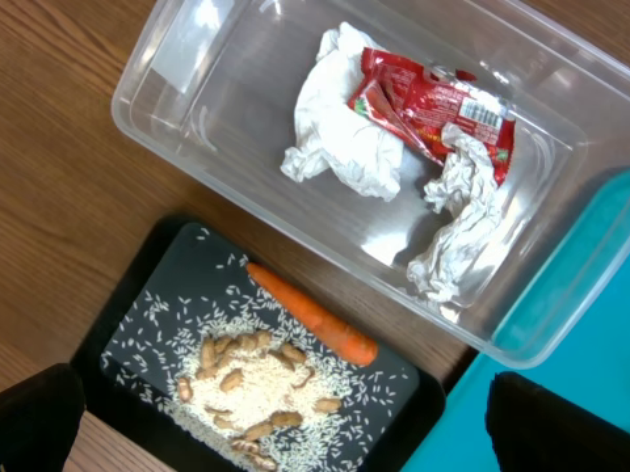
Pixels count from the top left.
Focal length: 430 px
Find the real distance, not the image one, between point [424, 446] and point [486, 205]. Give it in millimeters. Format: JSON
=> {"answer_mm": 218}
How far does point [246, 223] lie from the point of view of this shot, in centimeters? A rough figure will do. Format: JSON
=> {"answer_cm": 37}
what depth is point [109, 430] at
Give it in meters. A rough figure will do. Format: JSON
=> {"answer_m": 0.38}
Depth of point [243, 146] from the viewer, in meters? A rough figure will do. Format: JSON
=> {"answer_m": 0.36}
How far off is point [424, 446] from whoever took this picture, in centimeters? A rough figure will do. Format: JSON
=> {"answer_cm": 38}
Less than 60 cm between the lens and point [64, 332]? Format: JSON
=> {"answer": true}
